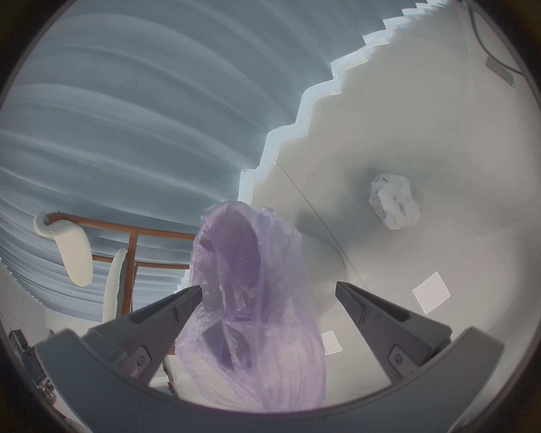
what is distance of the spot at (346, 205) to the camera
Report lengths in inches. approx. 12 in
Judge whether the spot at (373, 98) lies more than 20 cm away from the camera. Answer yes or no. yes
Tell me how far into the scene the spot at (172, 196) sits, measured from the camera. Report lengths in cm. approx. 53 cm
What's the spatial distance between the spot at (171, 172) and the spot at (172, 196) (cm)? approx. 16 cm
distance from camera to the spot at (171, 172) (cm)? approx. 41 cm
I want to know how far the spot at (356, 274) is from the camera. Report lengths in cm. approx. 25 cm
